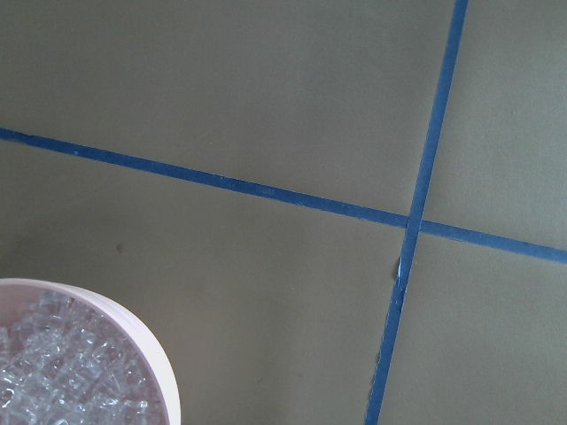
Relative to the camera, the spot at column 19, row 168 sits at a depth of 35 cm.
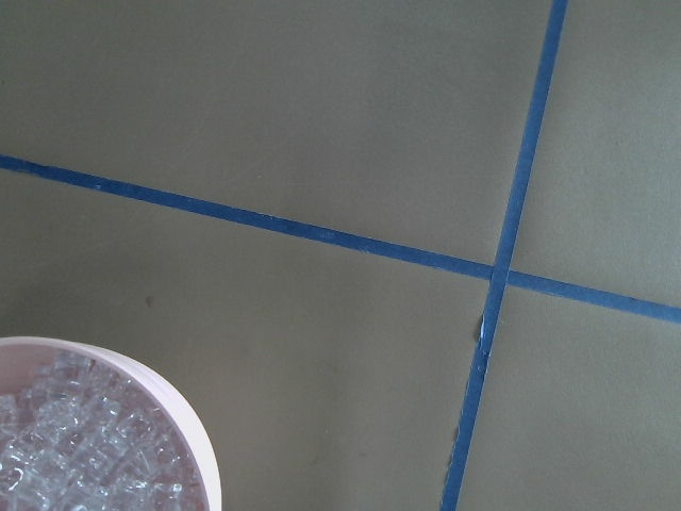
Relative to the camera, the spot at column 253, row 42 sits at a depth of 35 cm.
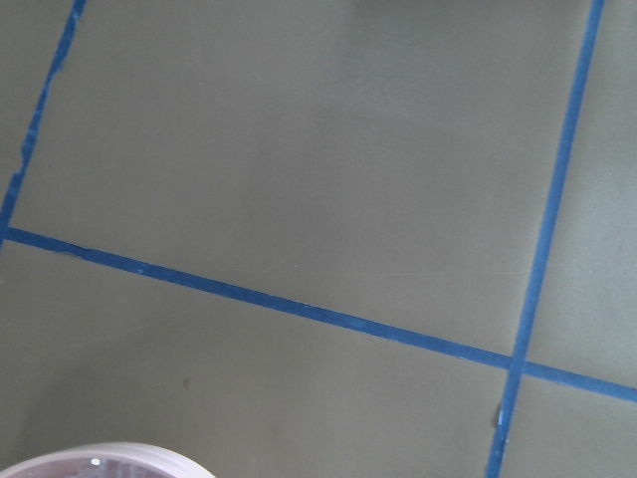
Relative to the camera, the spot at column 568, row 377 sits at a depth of 34 cm.
